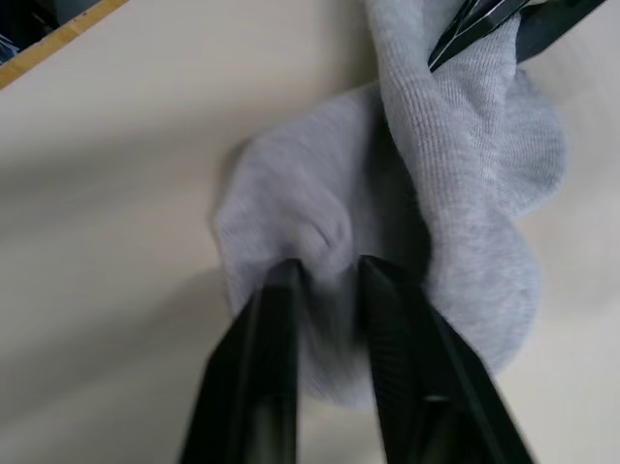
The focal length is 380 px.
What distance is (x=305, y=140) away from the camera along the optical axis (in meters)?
0.104

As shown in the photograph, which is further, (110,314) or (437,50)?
(437,50)

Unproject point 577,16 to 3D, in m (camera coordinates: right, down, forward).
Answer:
(0.100, -0.081, 0.138)

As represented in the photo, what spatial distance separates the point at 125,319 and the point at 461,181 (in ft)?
0.297

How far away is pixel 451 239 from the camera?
0.284ft

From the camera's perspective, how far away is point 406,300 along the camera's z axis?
75mm

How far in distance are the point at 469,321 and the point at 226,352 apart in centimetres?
5.8

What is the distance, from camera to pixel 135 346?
9.6 centimetres

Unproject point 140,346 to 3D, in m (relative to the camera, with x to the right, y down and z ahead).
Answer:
(-0.044, 0.030, 0.097)

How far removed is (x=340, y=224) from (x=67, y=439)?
8.2cm

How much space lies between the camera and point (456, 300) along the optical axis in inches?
3.51

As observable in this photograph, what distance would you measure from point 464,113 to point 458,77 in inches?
0.55

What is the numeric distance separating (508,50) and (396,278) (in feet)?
0.368

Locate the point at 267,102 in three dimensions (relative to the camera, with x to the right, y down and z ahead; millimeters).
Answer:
(-15, -45, 130)

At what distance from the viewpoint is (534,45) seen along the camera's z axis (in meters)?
0.145

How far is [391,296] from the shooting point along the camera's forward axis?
76mm

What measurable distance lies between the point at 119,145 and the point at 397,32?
90 millimetres

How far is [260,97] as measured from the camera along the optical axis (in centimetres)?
13.0

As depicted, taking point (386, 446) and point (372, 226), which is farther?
point (372, 226)

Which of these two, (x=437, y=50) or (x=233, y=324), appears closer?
(x=233, y=324)

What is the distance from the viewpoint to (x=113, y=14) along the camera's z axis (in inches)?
4.51
